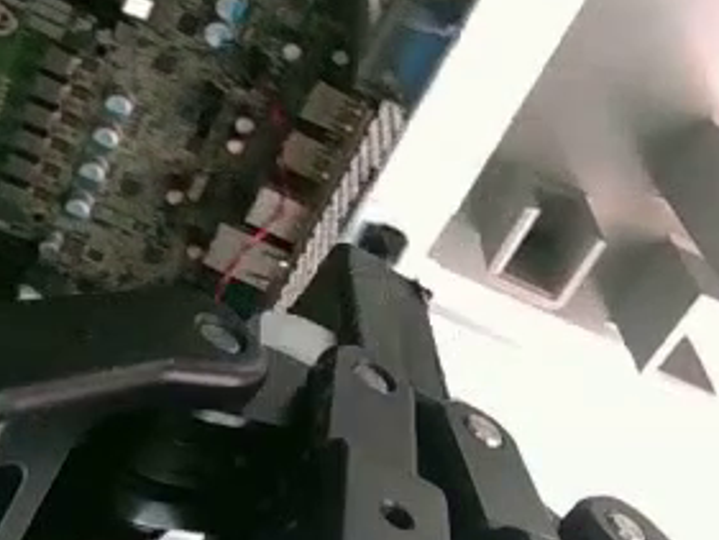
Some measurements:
Q: I'd like the distance from the camera to the spot at pixel (553, 252). (Unit: cm)
A: 36.1
Q: Depth to the spot at pixel (213, 413), please. (Unit: cm)
A: 11.1
Q: Say the depth of the spot at pixel (699, 372). (Unit: cm)
A: 38.4
Q: distance the spot at pixel (553, 252) and the spot at pixel (433, 39)
(Unit: cm)
A: 15.9
Q: How far does the camera sit from the spot at pixel (379, 341)? (Unit: cm)
A: 14.2
